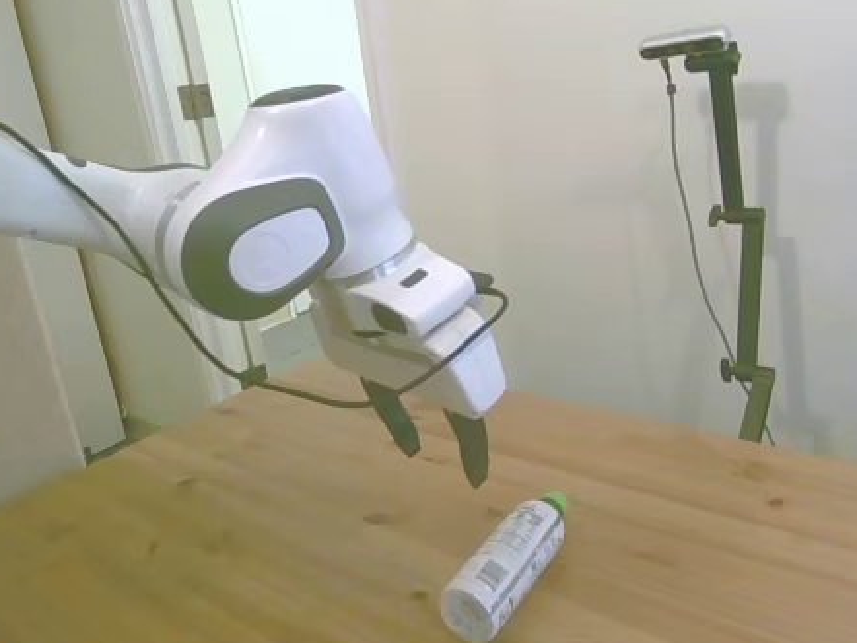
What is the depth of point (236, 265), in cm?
47.9
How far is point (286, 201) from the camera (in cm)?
49.1
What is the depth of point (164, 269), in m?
0.511
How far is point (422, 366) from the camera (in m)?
0.581
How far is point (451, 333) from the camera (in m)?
0.545
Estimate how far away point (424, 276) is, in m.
0.559
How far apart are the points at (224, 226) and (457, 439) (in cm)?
26.5
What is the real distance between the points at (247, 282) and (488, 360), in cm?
18.4
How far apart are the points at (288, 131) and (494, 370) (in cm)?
22.5
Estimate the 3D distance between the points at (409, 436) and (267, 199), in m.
0.304
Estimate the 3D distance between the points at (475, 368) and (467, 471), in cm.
12.8
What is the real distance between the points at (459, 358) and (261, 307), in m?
0.143
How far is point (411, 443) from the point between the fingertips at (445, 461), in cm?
4.2
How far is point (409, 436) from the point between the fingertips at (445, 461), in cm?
4.4
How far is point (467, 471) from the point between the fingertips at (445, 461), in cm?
4.9
